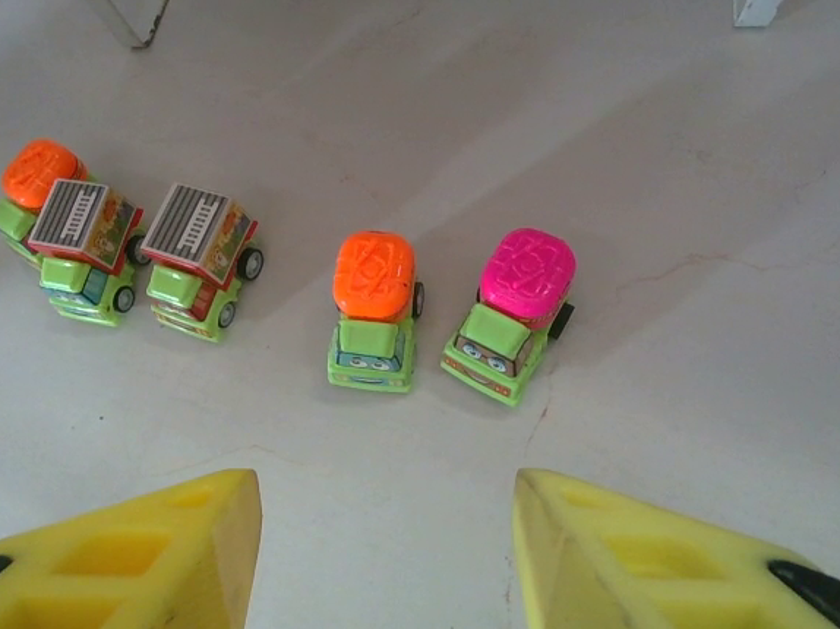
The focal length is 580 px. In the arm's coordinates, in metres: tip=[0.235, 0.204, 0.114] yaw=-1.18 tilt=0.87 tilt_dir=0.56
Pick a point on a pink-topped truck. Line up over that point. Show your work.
Pink-topped truck: pixel (523, 310)
Going straight down, the gripper lands at: (446, 510)
Gap right in the image ~ 0.028 m
Gap up in the image ~ 0.055 m
Image right, in the arm's axes = (cos(yaw), sin(yaw)) = (cos(-1.18), sin(-1.18)) = (0.381, -0.925)
Image up, in the arm's axes = (-sin(yaw), cos(yaw)) = (0.925, 0.381)
Move = gap right * image right + gap up * image up = 0.028 * (0.381, -0.925) + 0.055 * (0.925, 0.381) = (0.062, -0.005) m
New position = tip + move = (0.235, 0.204) + (0.062, -0.005) = (0.297, 0.199) m
Length of the move = sqrt(0.062**2 + (-0.005)**2) = 0.062 m
Lined up before moving (within 0.02 m)? 0.062 >= 0.02, so no
